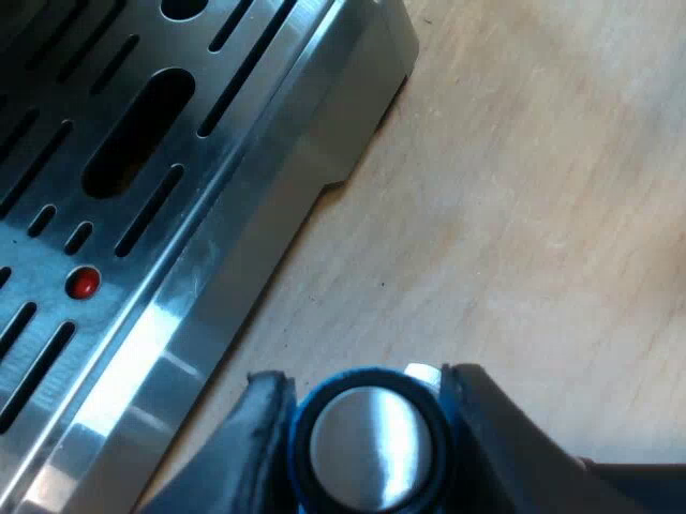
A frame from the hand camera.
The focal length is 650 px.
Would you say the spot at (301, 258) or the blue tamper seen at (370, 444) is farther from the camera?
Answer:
the spot at (301, 258)
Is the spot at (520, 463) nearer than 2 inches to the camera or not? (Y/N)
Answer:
N
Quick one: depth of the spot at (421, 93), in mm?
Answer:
287 millimeters
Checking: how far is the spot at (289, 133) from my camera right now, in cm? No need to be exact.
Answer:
22 centimeters
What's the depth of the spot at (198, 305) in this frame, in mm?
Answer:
205 millimeters
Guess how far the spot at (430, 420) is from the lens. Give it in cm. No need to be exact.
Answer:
10 centimeters
